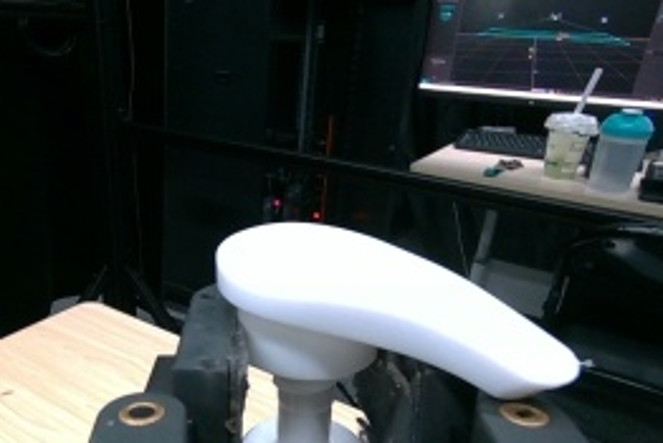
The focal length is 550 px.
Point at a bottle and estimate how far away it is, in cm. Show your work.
Position in the image: (626, 132)
Opposite edges: (612, 191), (631, 109)
Size in pixels = √((631 - 612)² + (191 - 109)²) = 84 px
Actual size ≈ 15.8 cm
Distance = focal length · actual size / size in pixels = 550 · 15.8 / 84 = 103.5 cm
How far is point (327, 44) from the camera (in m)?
2.086
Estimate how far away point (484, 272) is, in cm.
172.7
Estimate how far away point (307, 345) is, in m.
0.084
